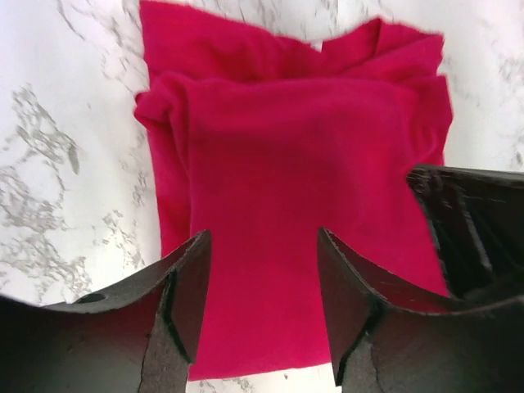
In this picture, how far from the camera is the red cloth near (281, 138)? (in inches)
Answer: 7.0 in
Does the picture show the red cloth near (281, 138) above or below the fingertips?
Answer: above
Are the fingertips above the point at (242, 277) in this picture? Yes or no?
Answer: yes
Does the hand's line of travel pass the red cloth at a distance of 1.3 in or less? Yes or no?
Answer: yes
